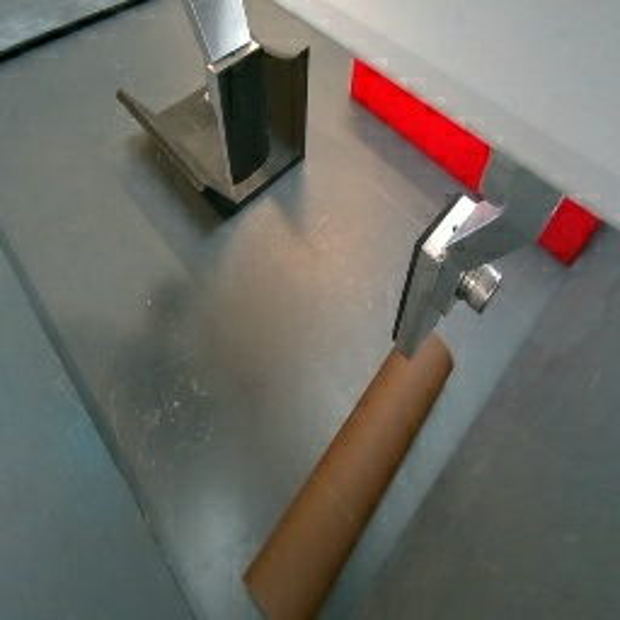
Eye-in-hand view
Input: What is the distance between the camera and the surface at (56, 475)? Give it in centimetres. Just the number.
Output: 18.2
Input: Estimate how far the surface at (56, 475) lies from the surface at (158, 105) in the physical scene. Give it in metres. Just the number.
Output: 0.279
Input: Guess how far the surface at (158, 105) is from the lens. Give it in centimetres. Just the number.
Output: 36.5
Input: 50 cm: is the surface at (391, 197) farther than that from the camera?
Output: No.
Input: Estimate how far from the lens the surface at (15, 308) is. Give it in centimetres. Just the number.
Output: 23.8
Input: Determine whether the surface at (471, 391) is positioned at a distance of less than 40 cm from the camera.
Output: Yes.
